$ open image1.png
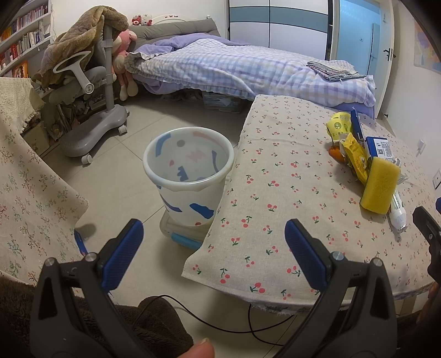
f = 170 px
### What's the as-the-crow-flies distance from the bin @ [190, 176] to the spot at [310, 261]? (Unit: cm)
45

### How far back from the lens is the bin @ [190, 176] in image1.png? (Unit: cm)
50

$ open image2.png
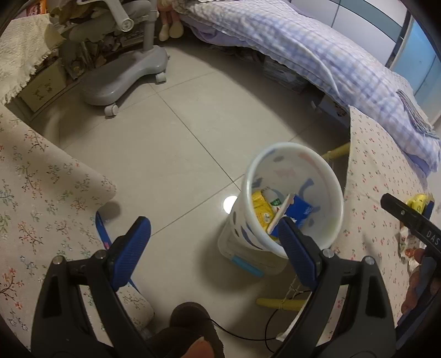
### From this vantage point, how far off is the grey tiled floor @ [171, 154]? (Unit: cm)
60

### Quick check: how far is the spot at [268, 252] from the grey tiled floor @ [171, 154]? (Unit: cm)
45

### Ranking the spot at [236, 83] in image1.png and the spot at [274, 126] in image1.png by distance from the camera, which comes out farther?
spot at [236, 83] in image1.png

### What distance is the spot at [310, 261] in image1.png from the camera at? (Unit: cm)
7

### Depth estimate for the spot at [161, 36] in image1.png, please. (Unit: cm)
129

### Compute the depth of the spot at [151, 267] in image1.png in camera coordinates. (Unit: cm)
45

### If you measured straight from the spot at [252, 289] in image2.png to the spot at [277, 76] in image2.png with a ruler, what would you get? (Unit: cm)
103

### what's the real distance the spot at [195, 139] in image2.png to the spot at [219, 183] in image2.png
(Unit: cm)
20

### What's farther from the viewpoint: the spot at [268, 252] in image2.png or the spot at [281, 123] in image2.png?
spot at [281, 123] in image2.png

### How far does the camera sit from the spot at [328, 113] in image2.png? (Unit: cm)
78

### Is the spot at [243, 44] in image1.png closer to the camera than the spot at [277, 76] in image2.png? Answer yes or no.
no

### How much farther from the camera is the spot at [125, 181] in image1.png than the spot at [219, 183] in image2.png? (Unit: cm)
14

